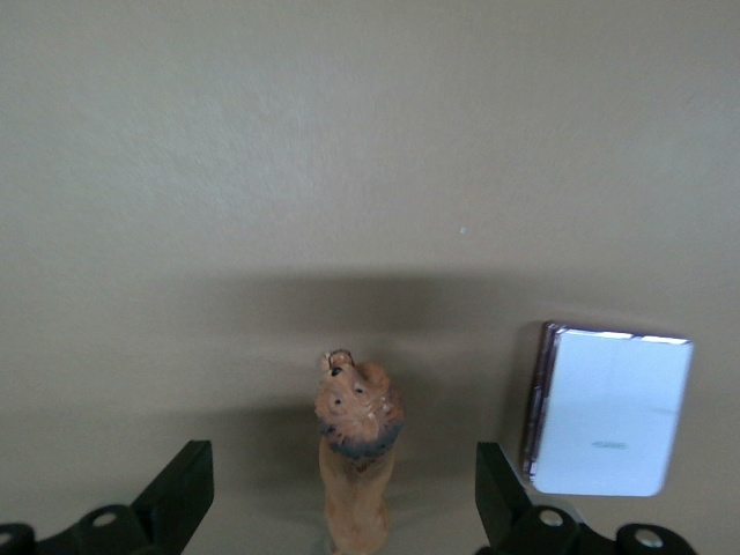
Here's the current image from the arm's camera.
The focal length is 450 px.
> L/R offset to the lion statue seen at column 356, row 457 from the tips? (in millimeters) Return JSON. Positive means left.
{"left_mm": -4}
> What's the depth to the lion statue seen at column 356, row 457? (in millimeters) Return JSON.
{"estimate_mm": 165}
